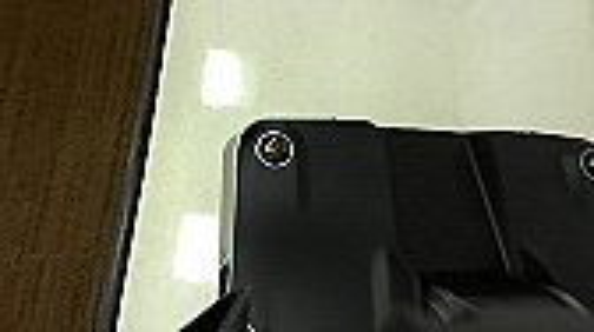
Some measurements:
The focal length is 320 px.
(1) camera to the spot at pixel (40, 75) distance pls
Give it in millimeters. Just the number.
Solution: 686
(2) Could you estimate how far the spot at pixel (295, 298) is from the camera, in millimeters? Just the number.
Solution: 398
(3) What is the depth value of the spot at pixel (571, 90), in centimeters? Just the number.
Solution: 93.5
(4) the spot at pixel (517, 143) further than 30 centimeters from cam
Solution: Yep.
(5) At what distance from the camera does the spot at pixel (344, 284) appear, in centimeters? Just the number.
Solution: 41.6
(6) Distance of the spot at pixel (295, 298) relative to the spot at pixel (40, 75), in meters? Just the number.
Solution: 0.714
